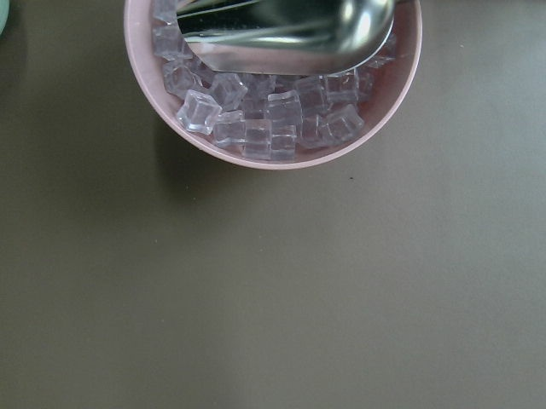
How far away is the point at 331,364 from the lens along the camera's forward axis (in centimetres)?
34.4

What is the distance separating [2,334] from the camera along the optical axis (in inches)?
13.12

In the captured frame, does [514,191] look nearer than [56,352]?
No

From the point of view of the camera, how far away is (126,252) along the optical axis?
34.3 cm

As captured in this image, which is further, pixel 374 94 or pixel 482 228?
pixel 482 228

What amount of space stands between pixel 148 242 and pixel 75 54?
7.17 inches

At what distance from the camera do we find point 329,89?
0.965 feet

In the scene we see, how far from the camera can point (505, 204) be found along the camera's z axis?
0.363m

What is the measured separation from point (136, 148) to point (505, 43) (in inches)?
14.14

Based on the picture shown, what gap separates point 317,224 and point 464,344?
0.554ft

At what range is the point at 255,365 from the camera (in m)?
0.341

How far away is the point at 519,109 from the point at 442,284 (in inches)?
7.11

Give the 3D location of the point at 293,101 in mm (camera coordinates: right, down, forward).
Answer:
(14, -77, 298)

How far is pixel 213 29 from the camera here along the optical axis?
0.266m

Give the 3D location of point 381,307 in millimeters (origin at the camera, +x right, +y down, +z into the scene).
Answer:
(96, 92, 350)

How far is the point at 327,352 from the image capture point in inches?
13.58

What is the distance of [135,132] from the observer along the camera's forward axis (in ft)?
1.152

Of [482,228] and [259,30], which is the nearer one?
[259,30]

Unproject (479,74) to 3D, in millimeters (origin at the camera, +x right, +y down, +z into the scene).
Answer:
(193, -122, 372)

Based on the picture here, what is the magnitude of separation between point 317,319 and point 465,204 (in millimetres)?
171

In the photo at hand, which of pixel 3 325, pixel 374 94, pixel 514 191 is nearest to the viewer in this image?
pixel 374 94

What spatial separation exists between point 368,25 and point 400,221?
0.173 meters

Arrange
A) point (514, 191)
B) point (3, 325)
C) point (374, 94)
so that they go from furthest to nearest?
point (514, 191), point (3, 325), point (374, 94)
